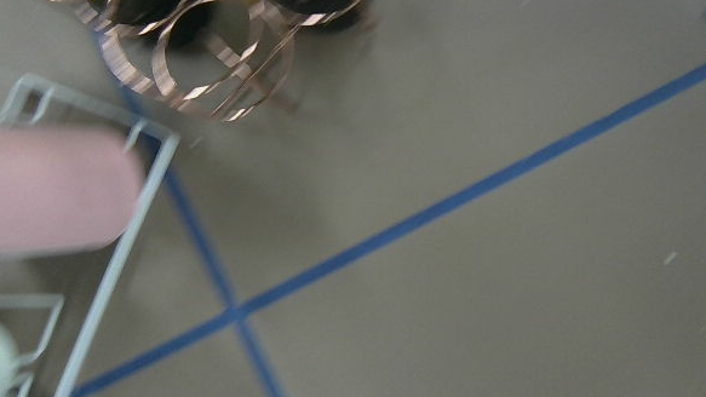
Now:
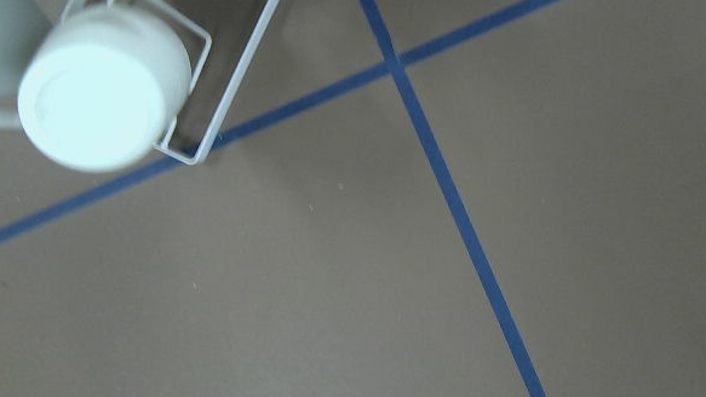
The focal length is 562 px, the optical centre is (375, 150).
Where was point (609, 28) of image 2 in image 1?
[578, 197]
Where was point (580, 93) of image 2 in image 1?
[554, 263]
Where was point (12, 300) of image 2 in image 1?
out of view
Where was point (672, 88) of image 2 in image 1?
[651, 254]
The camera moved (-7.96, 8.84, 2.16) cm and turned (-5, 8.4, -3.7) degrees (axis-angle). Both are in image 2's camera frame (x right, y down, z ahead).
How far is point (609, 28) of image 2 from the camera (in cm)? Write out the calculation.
In image 1: (578, 197)
Lens distortion: small
With the camera's turn undone = (578, 197) rotated by (5, -8.4, 3.7) degrees = (487, 157)
Parallax in y = 157 - 28 = 129 px
Pixels from centre = 157 - 150 = 7 px
Depth = (focal length * move down - pixels from centre * move ahead) / parallax = (562 * 8.84 - 7 * 2.16) / 129 = (4968.08 - 15.12) / 129 = 4952.96 / 129 = 38.4 cm
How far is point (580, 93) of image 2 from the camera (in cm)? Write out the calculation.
In image 1: (554, 263)
Lens distortion: small
With the camera's turn undone = (554, 263) rotated by (5, -8.4, 3.7) degrees = (459, 218)
Parallax in y = 218 - 93 = 125 px
Pixels from centre = 218 - 150 = 68 px
Depth = (focal length * move down - pixels from centre * move ahead) / parallax = (562 * 8.84 - 68 * 2.16) / 125 = (4968.08 - 146.88) / 125 = 4821.2 / 125 = 38.6 cm
